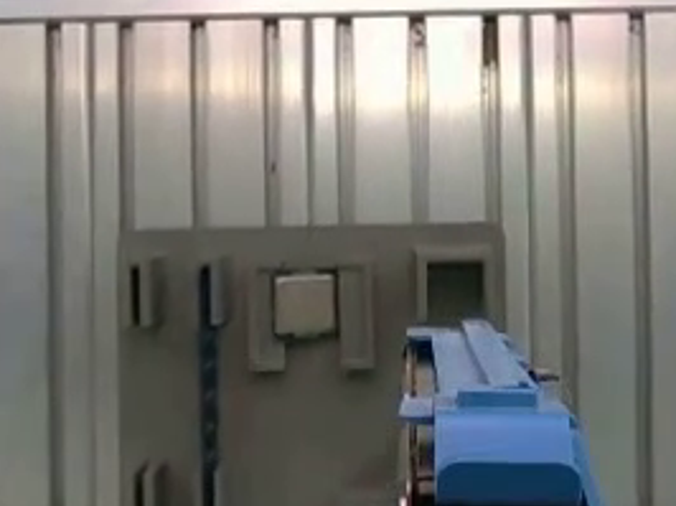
From the lens, the spot at (296, 171) is about 55.4 cm away.
The distance of the disk at (509, 489) from the processor chip at (301, 303) is about 42.2 cm.
Measured from the camera, the spot at (446, 115) is 54.5 cm away.
Straight-line distance, the grey fixture tray at (301, 423) to the spot at (113, 67): 21.9 cm.
The vector from the spot at (446, 115) to the spot at (108, 489) has a length of 27.4 cm.
Of the grey fixture tray at (301, 423) and the disk at (509, 489), the lower depth value goes to the disk.
The distance between the lens and the processor chip at (301, 303) is 54.1 cm.
The distance between the lens and the spot at (113, 67) is 56.0 cm.
